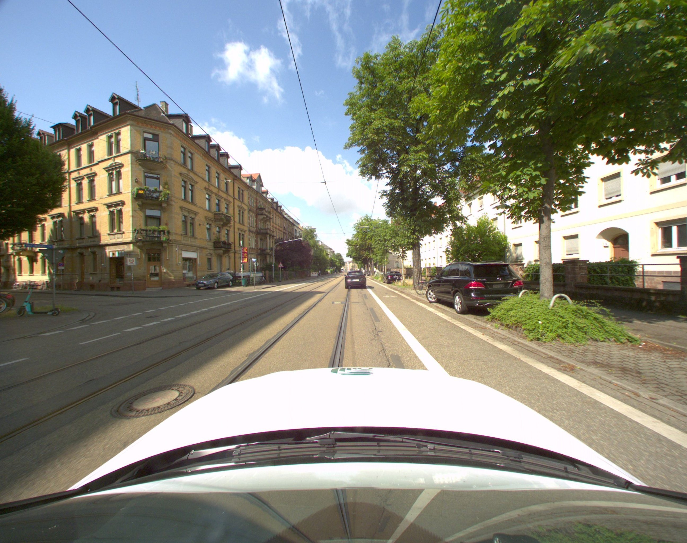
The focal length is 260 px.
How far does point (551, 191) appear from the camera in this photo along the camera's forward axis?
634cm

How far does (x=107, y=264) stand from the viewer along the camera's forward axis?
24.5 meters

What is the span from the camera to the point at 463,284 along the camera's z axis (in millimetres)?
8373

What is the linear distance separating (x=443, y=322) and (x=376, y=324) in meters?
1.97

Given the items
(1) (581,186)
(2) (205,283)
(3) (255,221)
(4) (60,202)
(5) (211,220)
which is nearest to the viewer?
(1) (581,186)

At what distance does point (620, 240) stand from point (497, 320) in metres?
14.7

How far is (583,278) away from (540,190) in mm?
6309

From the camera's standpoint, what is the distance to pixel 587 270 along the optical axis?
11.1 meters

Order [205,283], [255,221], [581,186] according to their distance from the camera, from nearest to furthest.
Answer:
[581,186], [205,283], [255,221]

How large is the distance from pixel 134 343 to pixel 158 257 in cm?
2310

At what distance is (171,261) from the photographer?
24.6 metres

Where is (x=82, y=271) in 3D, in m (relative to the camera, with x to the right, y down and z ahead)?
(-28.10, 0.13, 27.15)

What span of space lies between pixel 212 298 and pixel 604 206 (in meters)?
23.7

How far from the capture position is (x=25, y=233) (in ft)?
35.4

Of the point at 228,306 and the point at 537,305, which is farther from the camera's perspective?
the point at 228,306

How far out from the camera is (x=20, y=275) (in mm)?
32491

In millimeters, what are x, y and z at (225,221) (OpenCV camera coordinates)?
(-15965, -6255, 33486)

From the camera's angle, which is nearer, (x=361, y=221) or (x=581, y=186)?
(x=581, y=186)

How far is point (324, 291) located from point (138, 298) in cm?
1319

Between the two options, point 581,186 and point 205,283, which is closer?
point 581,186

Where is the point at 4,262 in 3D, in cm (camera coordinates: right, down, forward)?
(-4500, -98, 3368)

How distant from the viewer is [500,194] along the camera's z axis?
23.8 feet

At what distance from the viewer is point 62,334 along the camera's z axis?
709 centimetres
